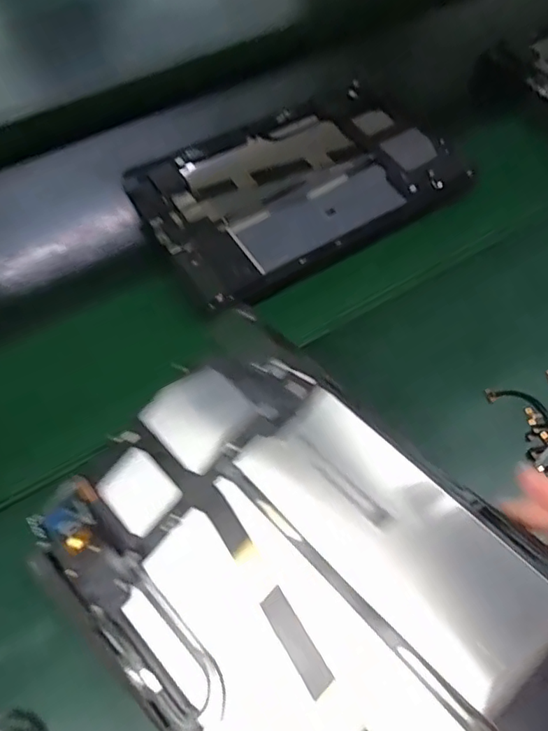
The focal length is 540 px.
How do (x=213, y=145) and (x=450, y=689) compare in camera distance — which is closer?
(x=450, y=689)

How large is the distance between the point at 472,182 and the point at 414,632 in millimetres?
339

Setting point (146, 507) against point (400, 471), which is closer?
point (400, 471)

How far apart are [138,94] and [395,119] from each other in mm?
618

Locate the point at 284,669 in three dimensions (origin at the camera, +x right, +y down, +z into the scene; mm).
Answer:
(5, 122, 218)

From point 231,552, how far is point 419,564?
0.266ft

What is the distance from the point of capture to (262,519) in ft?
0.79

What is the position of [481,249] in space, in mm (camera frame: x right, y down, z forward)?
(151, -84, 381)

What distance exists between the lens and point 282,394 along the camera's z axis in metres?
0.25

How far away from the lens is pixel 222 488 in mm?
249

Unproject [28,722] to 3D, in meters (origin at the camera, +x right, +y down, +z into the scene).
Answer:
(-0.116, 0.171, 0.271)

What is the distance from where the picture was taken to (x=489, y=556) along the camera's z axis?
0.680 feet

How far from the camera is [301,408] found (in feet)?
0.82

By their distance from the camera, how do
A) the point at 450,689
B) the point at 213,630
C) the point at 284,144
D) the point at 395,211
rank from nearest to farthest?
the point at 450,689, the point at 213,630, the point at 395,211, the point at 284,144

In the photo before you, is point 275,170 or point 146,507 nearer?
point 146,507

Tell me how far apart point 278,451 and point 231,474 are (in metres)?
0.02

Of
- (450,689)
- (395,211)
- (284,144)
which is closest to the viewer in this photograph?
(450,689)

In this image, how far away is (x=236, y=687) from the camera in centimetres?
22.2

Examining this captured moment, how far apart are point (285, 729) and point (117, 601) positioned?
9.0 cm

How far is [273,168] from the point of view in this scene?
437mm

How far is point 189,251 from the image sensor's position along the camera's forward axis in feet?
1.29

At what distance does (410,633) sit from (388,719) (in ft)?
0.10

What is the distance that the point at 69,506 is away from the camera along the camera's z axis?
265mm
